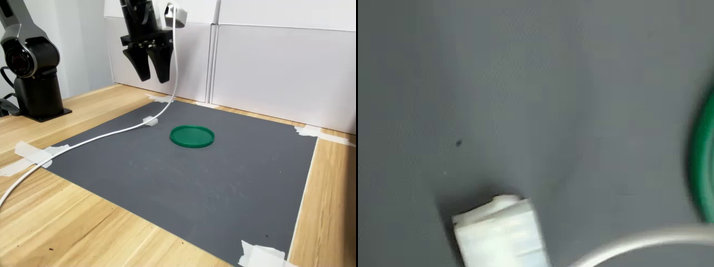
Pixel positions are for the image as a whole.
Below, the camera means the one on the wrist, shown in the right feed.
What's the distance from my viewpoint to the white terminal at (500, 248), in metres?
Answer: The depth is 0.188 m.
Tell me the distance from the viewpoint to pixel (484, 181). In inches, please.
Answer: Estimated at 7.6 in.
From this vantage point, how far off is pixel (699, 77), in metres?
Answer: Depth: 0.200 m.
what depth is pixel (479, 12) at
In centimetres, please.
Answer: It's roughly 18.3 cm from the lens.
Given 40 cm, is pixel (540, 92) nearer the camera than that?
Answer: Yes
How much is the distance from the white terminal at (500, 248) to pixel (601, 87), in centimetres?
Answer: Estimated: 5.5 cm.
